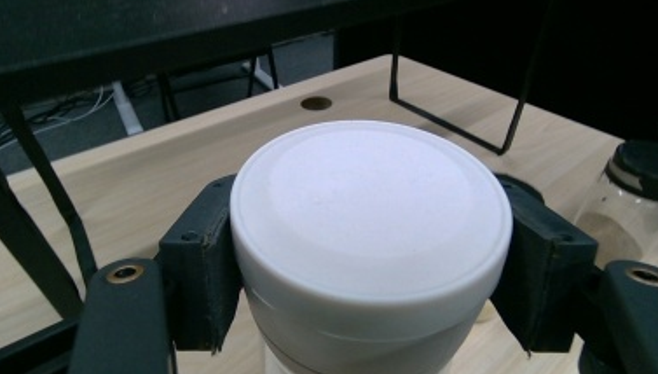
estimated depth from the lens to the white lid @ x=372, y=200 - 6.6 cm.
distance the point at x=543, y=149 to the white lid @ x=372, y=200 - 49.8 cm.
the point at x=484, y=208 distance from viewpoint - 6.5 cm.
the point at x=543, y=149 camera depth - 48.4 cm.
